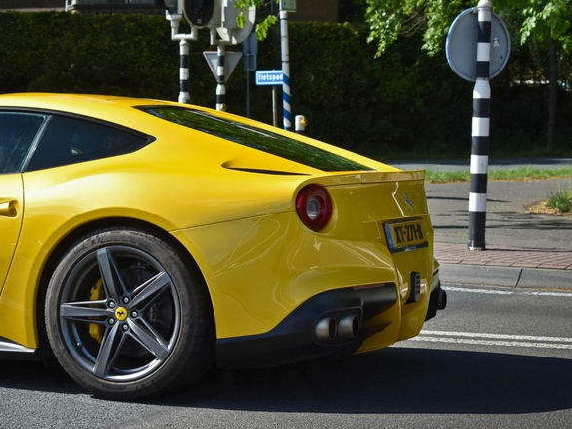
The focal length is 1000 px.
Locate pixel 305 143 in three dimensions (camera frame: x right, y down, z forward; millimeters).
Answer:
(102, -376, 5312)

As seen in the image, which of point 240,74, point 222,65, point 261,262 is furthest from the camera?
point 240,74

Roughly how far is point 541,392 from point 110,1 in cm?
2775

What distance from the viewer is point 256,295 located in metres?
4.14

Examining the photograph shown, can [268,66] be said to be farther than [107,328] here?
Yes

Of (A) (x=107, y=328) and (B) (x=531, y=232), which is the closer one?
(A) (x=107, y=328)

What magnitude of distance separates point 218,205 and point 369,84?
26.6 metres

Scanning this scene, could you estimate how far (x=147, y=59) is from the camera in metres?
26.7

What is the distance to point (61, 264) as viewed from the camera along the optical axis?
443 cm

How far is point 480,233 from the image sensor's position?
9.31m

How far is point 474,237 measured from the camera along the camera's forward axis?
933cm

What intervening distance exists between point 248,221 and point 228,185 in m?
0.19

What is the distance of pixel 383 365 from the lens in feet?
16.9

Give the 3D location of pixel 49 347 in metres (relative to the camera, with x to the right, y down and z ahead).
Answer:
(-1.08, 0.60, 4.58)

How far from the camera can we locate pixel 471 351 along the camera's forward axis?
5.53 meters

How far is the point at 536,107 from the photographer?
31532 millimetres

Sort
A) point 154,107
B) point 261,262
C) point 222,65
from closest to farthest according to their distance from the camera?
point 261,262 < point 154,107 < point 222,65

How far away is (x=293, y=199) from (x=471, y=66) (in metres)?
5.54

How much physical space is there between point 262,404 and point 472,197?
17.6ft

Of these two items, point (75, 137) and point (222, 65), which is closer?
point (75, 137)

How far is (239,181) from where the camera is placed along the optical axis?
14.0 ft

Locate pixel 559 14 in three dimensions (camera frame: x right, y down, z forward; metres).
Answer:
(3.09, -2.26, 11.34)

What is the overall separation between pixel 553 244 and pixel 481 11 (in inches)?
94.0
